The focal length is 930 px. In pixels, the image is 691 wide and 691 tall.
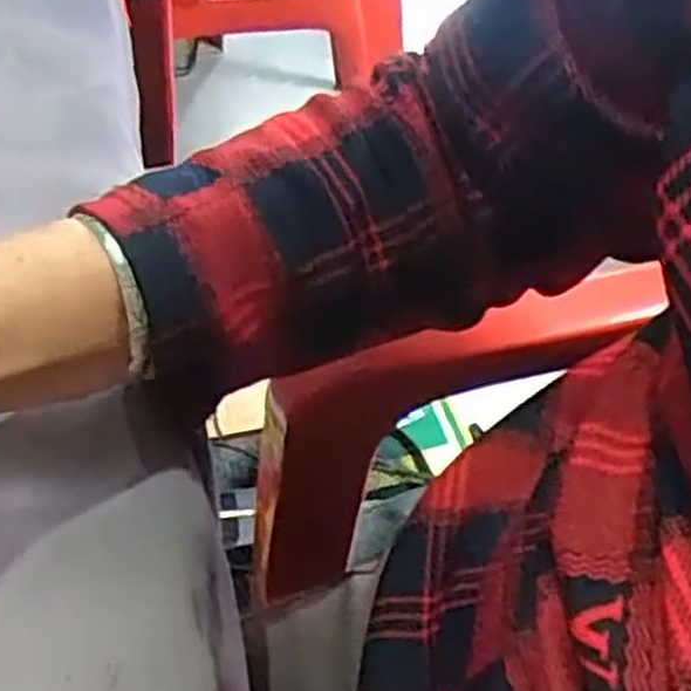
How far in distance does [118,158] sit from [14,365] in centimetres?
20.9

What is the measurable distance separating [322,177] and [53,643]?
160 mm

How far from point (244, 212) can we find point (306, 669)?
199 millimetres

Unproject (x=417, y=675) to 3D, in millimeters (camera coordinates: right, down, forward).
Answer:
(25, 115, 329)

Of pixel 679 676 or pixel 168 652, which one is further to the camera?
pixel 168 652

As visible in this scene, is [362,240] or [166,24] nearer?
[362,240]

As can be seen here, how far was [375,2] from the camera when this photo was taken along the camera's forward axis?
43.76 inches

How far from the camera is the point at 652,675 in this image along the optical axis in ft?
0.728

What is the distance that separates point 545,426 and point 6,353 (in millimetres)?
221

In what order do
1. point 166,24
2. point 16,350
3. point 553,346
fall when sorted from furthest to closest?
1. point 166,24
2. point 553,346
3. point 16,350

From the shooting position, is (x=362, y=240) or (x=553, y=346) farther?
(x=553, y=346)

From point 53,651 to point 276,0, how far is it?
0.883m

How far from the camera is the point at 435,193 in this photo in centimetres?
30.4

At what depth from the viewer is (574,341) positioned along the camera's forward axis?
400 millimetres

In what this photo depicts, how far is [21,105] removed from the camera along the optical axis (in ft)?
1.472

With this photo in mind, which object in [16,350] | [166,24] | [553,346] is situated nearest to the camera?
[16,350]

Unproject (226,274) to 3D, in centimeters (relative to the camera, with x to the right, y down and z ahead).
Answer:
(-3.6, -2.1, 27.6)

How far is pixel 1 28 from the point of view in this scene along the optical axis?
0.483 m

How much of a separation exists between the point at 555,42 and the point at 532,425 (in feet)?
0.559

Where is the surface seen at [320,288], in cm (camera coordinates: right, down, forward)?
(-0.8, -1.8, 29.2)

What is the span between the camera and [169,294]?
26.1 cm

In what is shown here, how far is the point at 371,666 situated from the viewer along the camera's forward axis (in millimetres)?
335

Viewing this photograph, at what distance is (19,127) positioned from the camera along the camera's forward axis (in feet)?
1.449
